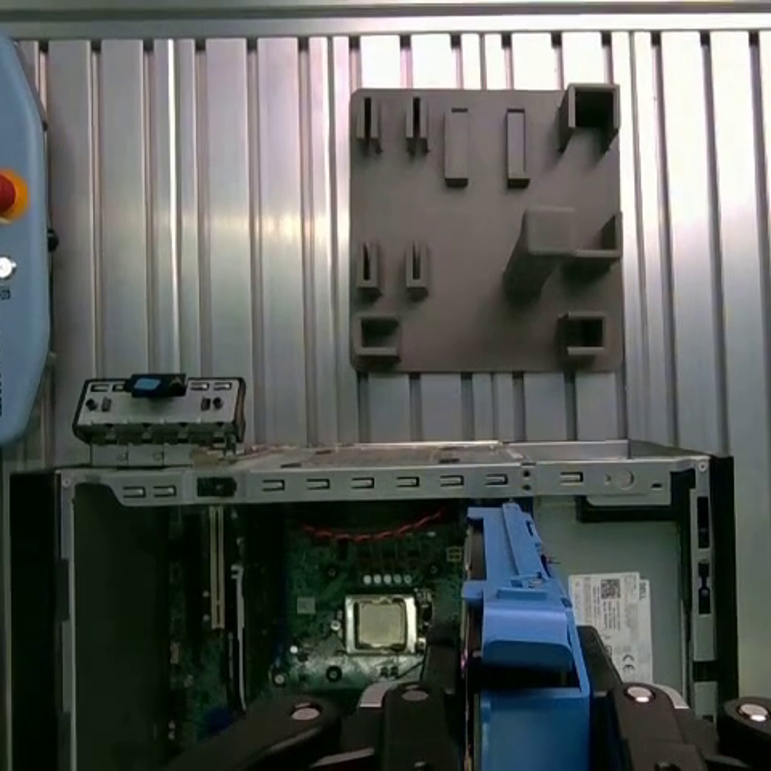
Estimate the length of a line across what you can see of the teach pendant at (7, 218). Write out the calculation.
True size ≈ 28.4 cm
Opposite edges: (7, 37), (7, 442)
Size in pixels = 442 − 37 = 405 px
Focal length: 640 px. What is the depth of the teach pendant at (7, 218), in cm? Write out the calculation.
Depth = focal length × true size ÷ size in pixels = 640 × 28.4 ÷ 405 = 44.9 cm
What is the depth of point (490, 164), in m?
0.48
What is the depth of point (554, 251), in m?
0.35
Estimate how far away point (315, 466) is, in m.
0.32
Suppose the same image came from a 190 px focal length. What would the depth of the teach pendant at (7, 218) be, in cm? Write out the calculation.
Depth = focal length × true size ÷ size in pixels = 190 × 28.4 ÷ 405 = 13.3 cm
